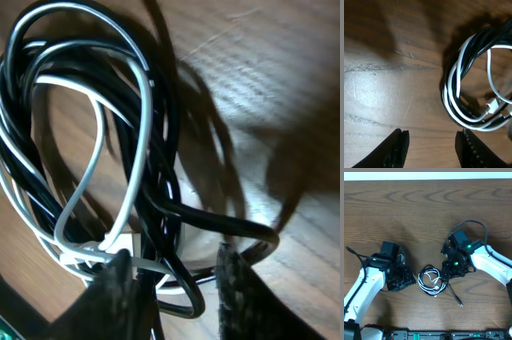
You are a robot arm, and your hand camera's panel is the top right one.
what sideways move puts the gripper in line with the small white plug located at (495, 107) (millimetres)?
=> right: 75 millimetres
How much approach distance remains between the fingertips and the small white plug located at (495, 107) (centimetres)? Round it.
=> about 8 centimetres
